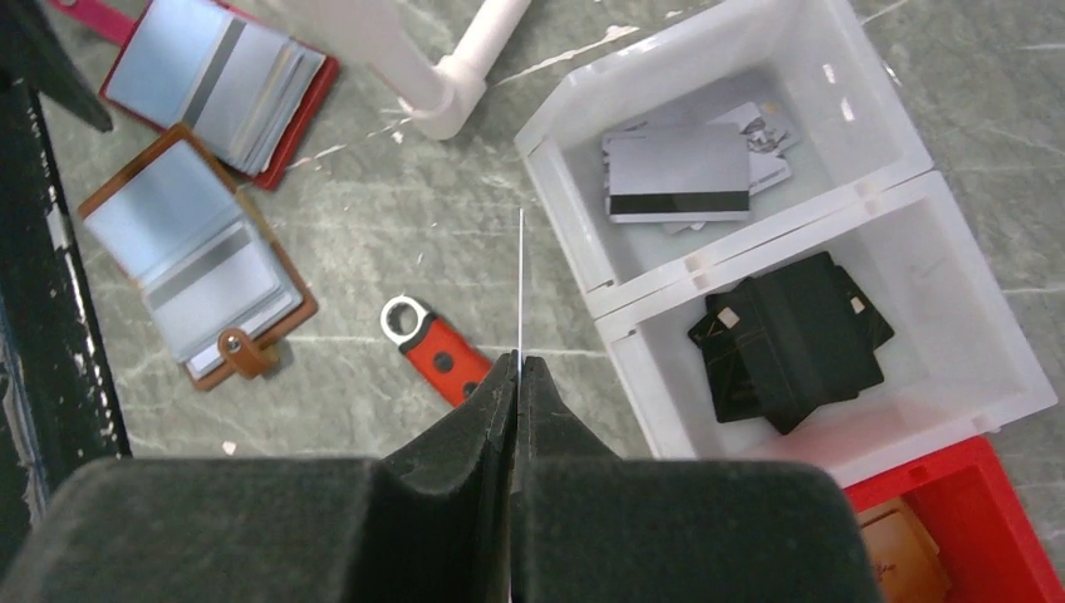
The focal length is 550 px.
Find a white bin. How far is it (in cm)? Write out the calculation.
Pixel: (966, 383)
Endpoints: (647, 439), (996, 285)
Span in pixels = √((996 − 647)² + (439 − 285)²) = 381 px
Actual span ≈ 18.4 cm
Distance from the camera = focal length × actual span / span in pixels = 550 × 18.4 / 381 = 26.6 cm
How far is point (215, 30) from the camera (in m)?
0.38
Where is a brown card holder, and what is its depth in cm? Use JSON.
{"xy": [249, 354], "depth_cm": 35.0}
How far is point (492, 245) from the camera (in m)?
0.36
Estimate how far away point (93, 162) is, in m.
0.40
